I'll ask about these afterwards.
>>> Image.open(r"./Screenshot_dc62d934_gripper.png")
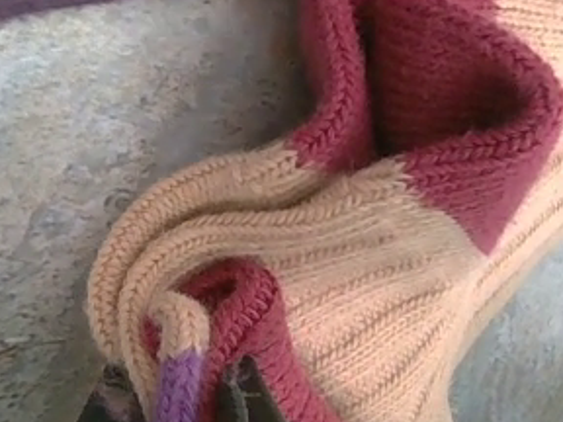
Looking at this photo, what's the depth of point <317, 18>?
Approx. 9.4 cm

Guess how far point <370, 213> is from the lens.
Approx. 9.6 cm

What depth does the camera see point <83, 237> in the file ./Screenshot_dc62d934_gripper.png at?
Approx. 9.0 cm

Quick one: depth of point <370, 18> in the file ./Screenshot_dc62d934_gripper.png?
Approx. 9.8 cm

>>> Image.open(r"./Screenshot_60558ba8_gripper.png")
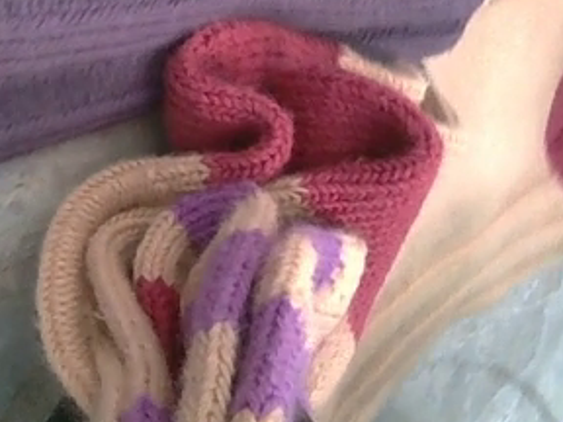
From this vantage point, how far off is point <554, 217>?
Approx. 21.3 cm

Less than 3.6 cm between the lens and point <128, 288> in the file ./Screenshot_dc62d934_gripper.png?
No

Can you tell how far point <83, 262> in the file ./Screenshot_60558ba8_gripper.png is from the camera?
Approx. 9.0 cm

